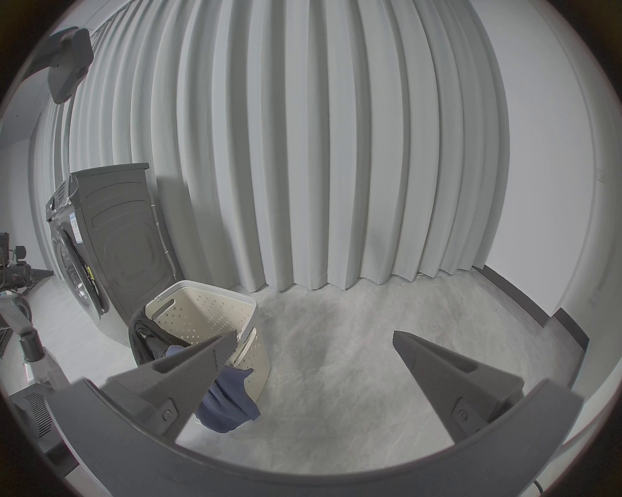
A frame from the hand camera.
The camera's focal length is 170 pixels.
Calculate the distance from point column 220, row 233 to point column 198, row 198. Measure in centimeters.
23.2 centimeters.
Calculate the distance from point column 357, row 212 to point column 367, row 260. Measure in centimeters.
34.0 centimeters.
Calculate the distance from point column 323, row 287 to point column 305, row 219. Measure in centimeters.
46.3 centimeters.
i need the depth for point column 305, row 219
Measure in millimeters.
840 millimeters.
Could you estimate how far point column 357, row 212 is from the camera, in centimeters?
82.8 centimeters.
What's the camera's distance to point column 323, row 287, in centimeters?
106.1 centimeters.
